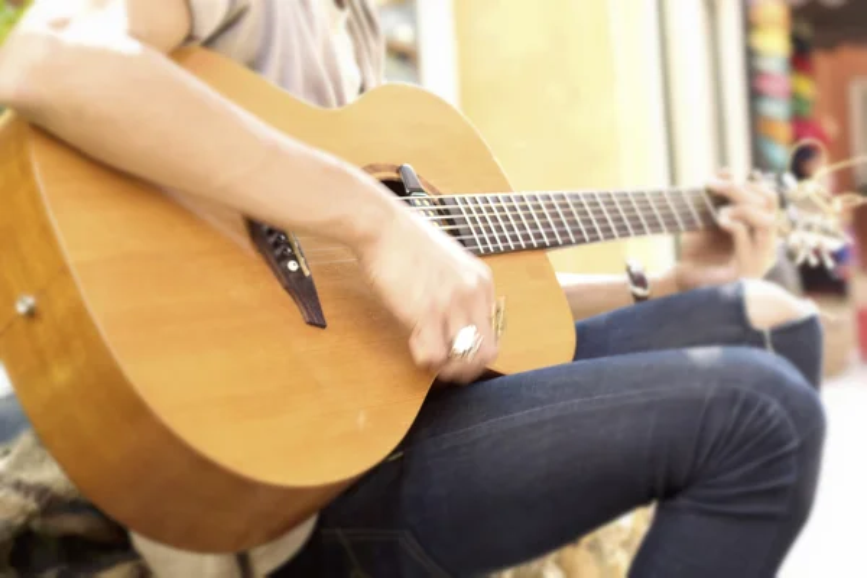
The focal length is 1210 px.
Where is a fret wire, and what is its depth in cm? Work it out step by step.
Position in the image: (479, 223)
Opposite edges: (467, 197), (492, 252)
Span in pixels = √((492 - 467)² + (252 - 197)²) = 60 px
Real span ≈ 6.1 cm
Distance = focal length · real span / span in pixels = 1210 · 6.1 / 60 = 123.0 cm
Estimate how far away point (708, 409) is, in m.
1.03
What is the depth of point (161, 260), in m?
0.98
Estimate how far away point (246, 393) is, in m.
0.96
